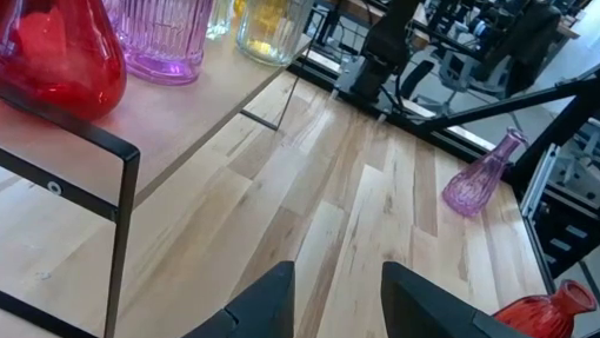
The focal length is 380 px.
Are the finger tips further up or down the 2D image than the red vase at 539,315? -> up
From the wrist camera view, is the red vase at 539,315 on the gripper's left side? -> no
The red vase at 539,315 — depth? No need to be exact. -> around 391 millimetres
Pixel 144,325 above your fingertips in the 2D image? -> no
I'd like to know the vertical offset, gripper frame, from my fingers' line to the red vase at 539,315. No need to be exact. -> 177 millimetres down
